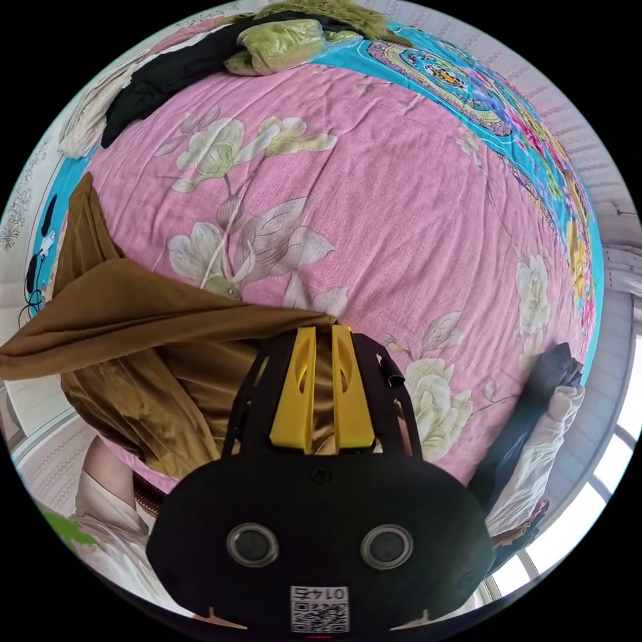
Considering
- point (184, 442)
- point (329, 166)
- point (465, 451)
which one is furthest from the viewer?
point (465, 451)

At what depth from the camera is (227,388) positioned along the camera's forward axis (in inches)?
7.00

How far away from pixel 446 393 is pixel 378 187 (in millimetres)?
240

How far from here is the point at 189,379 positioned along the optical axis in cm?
17.4

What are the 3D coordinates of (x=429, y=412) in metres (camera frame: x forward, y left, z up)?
(0.197, -0.136, -0.105)

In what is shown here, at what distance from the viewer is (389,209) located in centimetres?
14.8

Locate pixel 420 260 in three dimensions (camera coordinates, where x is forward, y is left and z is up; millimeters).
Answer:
(159, -96, 65)

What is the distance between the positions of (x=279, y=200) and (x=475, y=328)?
247mm

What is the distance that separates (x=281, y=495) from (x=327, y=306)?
0.503 ft

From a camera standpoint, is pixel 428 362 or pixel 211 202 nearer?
pixel 211 202

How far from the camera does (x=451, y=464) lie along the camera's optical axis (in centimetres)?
21.9

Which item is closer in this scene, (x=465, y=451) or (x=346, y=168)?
(x=346, y=168)

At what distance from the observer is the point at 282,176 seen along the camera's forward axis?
0.467 ft

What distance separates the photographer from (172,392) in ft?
0.57

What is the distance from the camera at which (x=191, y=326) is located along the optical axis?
0.15 m

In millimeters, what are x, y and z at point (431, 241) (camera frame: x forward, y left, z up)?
(153, -108, 85)

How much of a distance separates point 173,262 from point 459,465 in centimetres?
51.4

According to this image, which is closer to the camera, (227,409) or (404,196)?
(404,196)

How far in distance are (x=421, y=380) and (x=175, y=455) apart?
1.118ft

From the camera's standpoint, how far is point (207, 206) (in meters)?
0.15

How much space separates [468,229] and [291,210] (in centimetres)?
18.7

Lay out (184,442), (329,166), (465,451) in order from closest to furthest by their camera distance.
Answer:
(329,166) < (184,442) < (465,451)

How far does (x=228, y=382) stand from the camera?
0.583ft
